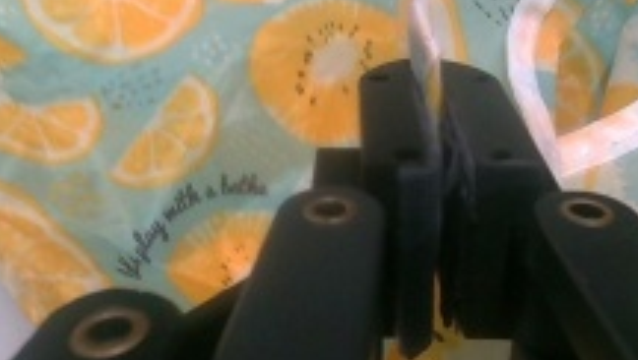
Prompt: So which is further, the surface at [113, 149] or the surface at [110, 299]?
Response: The surface at [113, 149].

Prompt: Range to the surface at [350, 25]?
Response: 19.0 centimeters.

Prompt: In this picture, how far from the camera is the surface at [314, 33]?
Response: 18.8 centimeters.

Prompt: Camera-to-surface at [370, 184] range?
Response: 9.1 centimeters.

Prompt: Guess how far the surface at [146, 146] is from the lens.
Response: 17.3 centimeters.

